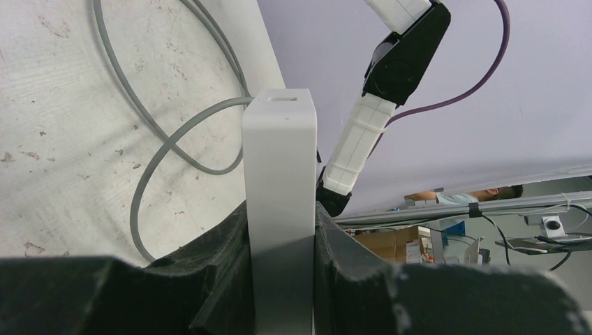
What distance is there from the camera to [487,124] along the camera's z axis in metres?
0.792

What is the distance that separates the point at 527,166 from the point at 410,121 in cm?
35.0

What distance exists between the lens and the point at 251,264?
0.348 ft

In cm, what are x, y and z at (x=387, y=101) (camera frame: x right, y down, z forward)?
(12.9, -9.7, 42.0)

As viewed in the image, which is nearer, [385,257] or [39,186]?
[39,186]

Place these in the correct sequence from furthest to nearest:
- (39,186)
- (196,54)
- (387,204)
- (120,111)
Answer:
(387,204) > (196,54) > (120,111) > (39,186)

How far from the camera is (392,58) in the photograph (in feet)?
1.244

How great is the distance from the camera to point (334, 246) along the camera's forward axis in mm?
87

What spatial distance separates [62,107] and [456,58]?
0.755 metres

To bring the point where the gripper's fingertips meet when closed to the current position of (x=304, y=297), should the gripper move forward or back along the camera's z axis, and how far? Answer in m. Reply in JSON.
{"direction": "back", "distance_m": 0.039}

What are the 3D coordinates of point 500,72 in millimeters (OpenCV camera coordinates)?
(494, -238, 717)

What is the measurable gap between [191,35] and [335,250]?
0.463 m

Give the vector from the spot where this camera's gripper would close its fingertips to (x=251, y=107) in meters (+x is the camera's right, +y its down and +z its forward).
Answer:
(-0.009, -0.038, -0.051)

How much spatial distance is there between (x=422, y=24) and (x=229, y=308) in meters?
0.381

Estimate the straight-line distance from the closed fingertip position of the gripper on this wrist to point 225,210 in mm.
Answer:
332

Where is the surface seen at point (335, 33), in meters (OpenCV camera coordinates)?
(0.099, -0.331, 0.725)

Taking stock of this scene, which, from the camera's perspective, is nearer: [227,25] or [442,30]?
[442,30]

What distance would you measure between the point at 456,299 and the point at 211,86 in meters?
0.498

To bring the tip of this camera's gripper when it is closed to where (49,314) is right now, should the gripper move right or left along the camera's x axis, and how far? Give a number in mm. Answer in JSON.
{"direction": "left", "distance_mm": 20}

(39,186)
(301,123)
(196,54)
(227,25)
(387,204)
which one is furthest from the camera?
(387,204)

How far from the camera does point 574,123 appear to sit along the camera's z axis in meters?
0.745

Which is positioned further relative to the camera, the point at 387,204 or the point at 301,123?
the point at 387,204

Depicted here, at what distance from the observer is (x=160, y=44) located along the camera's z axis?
15.42 inches

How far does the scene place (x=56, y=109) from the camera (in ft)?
0.868

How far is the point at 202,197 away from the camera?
422 millimetres

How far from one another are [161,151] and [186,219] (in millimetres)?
94

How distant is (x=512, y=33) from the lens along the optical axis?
668 mm
